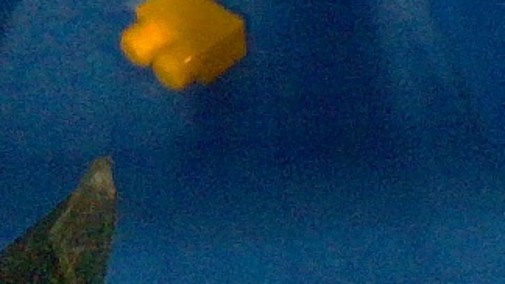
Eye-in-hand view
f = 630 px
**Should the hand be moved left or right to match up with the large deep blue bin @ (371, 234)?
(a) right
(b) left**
a

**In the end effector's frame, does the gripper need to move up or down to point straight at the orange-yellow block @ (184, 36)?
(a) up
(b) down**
b

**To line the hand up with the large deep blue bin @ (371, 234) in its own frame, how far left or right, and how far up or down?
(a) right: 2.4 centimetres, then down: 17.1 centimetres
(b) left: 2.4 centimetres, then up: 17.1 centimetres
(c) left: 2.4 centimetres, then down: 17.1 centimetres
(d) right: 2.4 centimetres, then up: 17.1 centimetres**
a

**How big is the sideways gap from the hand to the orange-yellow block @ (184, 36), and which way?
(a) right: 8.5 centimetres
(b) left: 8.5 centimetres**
b

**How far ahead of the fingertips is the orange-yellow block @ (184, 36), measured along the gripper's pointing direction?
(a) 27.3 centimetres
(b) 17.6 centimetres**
a

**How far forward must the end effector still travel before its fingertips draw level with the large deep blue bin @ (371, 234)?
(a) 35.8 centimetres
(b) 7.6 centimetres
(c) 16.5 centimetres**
c

